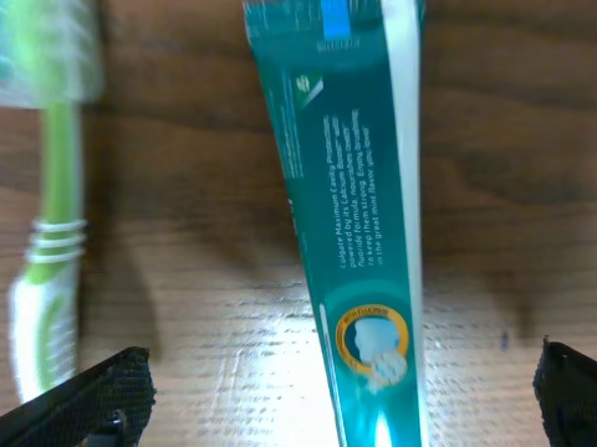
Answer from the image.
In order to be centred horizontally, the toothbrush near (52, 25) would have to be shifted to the right.
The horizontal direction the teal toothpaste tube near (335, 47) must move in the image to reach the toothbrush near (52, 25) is left.
